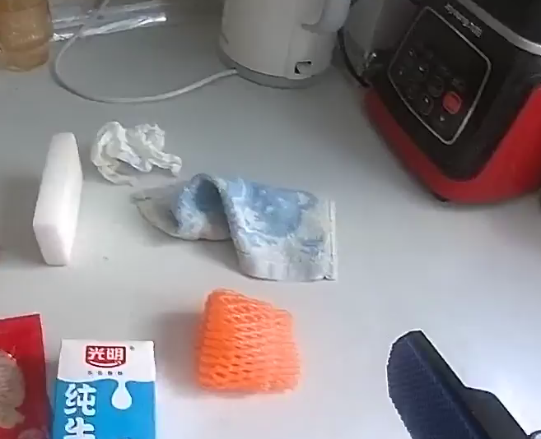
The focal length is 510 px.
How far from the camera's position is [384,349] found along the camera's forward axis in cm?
39.2

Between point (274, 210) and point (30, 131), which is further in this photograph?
point (30, 131)

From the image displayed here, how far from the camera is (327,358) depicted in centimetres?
37.9

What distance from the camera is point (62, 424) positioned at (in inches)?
10.57

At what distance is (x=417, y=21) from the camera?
0.488 m

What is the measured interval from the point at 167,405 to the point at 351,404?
0.440 feet

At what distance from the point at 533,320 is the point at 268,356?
0.893 feet

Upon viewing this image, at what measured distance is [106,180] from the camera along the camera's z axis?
17.91 inches

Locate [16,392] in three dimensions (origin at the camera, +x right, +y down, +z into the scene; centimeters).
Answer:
(-17.3, 12.5, 30.9)

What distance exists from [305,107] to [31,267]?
34.9 cm

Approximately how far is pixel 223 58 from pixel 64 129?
222 mm

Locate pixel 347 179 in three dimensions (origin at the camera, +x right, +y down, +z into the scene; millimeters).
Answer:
(78, -40, 510)

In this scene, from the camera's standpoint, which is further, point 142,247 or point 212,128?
point 212,128

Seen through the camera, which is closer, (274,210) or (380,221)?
(274,210)

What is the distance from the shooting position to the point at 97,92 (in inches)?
21.11

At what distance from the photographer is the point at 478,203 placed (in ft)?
1.714

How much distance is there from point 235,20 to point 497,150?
32.8 cm

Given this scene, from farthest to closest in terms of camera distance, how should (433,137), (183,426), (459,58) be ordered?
1. (433,137)
2. (459,58)
3. (183,426)

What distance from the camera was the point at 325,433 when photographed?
340 mm

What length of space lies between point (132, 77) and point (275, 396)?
39.9 centimetres

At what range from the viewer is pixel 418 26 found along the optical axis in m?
0.488

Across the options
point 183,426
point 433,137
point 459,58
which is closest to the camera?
point 183,426

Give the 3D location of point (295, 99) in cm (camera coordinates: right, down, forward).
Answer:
(3.1, -13.9, 58.4)
